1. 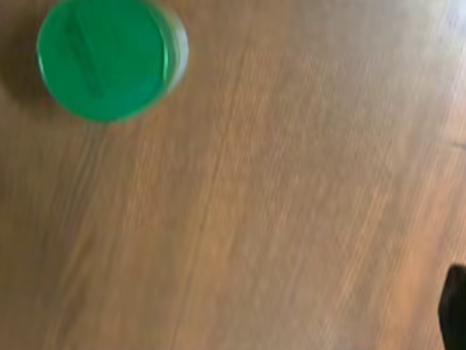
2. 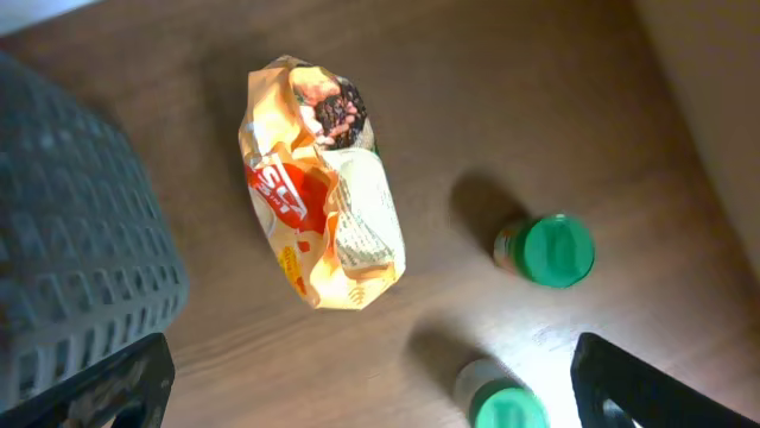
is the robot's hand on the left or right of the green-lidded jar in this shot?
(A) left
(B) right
A
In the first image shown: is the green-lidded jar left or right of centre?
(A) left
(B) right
A
